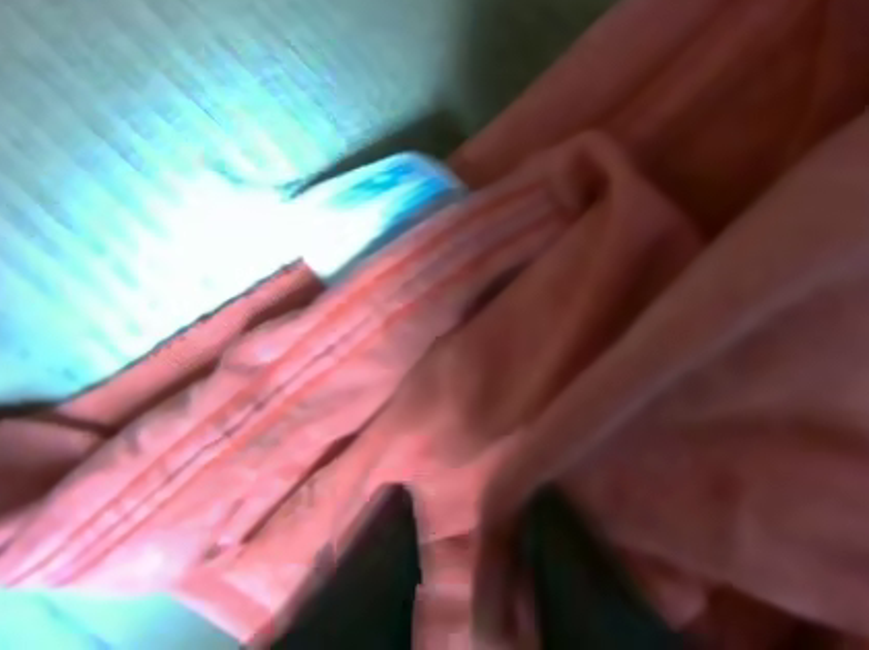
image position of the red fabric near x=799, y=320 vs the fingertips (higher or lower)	higher
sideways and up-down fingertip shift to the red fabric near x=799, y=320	right 0.05 m, up 0.02 m
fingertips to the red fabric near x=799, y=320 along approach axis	0.02 m
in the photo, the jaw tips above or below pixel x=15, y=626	above
